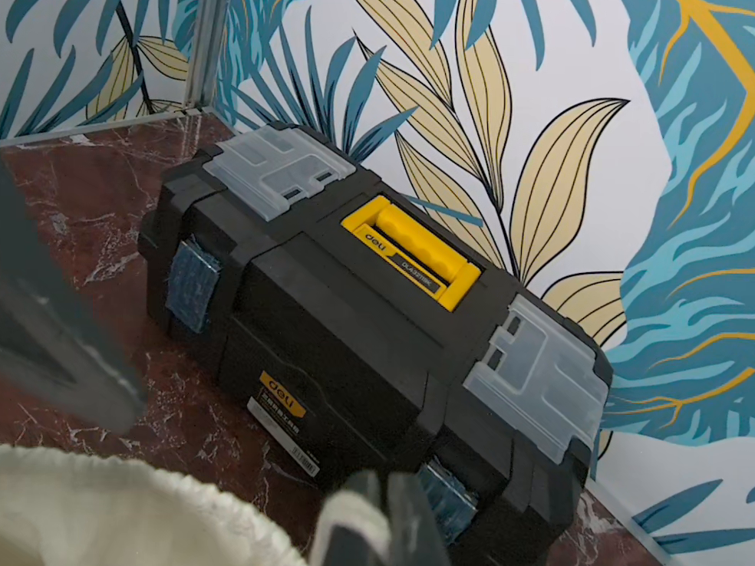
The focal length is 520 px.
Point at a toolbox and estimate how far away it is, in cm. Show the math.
Position in the image: (396, 359)
Edge pixels: (162, 182), (576, 505)
Size in the image = sqrt((576 - 162)**2 + (505 - 182)**2) = 525 px
Actual size ~ 38.5 cm
Depth = focal length * actual size / size in the image = 520 * 38.5 / 525 = 38.1 cm
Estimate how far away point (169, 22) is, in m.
0.784
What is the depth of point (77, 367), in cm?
10.4
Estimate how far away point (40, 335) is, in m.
0.100
